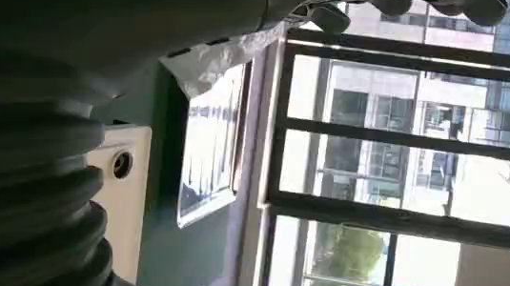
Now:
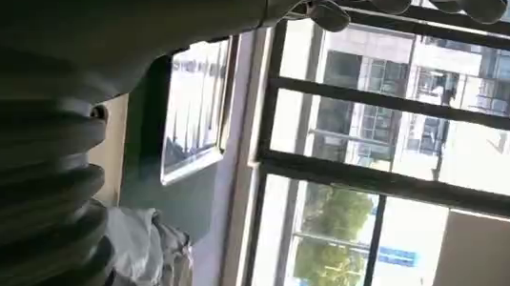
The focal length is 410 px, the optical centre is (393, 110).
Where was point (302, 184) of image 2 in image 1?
[312, 224]
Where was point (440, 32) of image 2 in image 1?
[444, 68]
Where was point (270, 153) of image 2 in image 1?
[279, 194]
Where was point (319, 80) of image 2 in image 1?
[326, 119]
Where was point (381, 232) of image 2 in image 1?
[394, 271]
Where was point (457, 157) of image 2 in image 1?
[467, 191]
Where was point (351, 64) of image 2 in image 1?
[357, 101]
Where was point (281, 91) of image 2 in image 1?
[289, 131]
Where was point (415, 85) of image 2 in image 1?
[421, 120]
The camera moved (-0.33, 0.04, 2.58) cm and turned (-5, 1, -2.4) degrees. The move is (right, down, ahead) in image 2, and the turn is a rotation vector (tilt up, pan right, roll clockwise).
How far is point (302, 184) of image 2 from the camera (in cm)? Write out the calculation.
Same point in image 1: (312, 224)
Lens distortion: small
With the camera's turn undone = (312, 224) rotated by (5, -1, 2.4) degrees = (302, 183)
Parallax in y = 183 - 184 = -1 px, too small to triangulate
Estimated depth ~ 316.8 cm
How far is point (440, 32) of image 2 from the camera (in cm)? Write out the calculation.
Same point in image 1: (444, 68)
Lens distortion: small
With the camera's turn undone = (444, 68) rotated by (5, -1, 2.4) degrees = (440, 34)
Parallax in y = 34 - 32 = 2 px, too small to triangulate
Estimated depth ~ 299.0 cm
